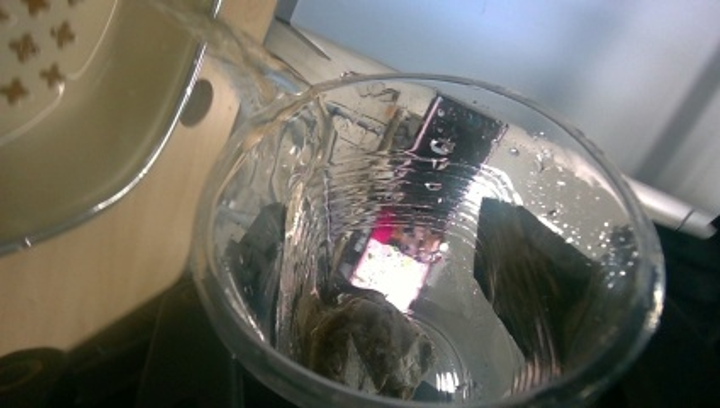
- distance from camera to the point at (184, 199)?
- ~0.398 m
